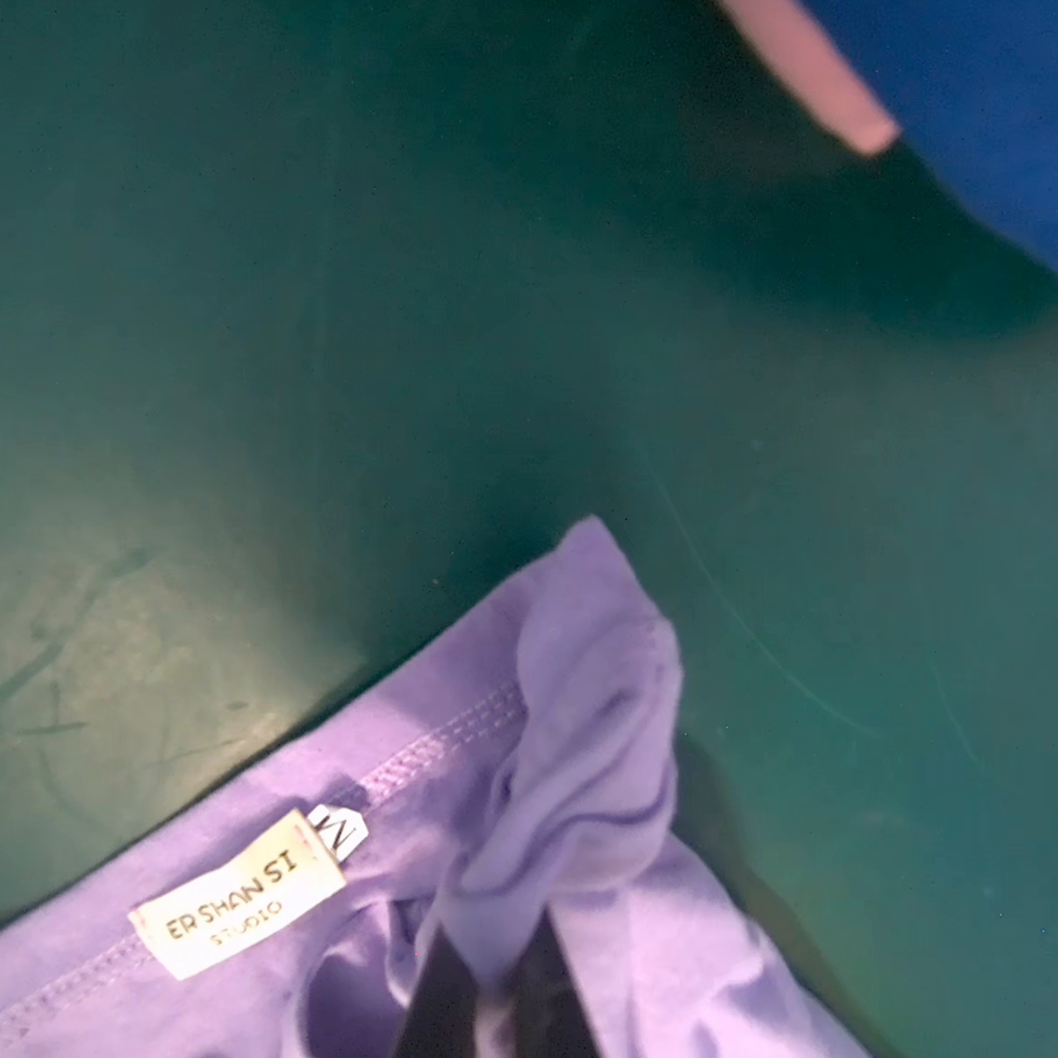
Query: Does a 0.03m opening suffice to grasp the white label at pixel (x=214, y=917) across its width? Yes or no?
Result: yes
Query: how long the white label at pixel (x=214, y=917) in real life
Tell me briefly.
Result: Looks like 0.041m.
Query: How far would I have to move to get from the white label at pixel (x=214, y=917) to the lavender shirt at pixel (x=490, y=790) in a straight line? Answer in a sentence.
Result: I get 0.059m.
